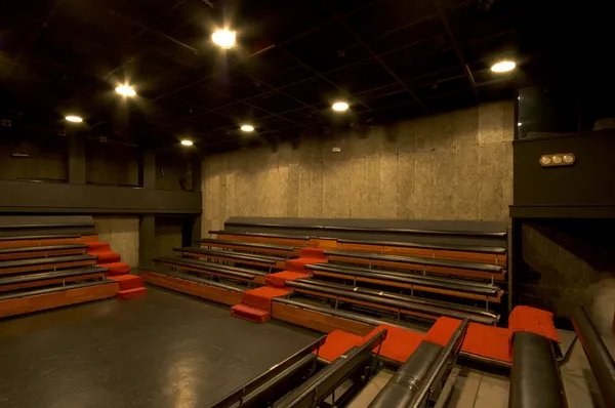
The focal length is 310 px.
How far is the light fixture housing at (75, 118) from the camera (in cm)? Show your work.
Opposite edges: (64, 117), (83, 120)
Real span ≈ 37.3 cm
Span in the image = √((83 − 64)² + (120 − 117)²) = 19 px
Depth = focal length × real span / span in the image = 310 × 37.3 / 19 = 608.6 cm
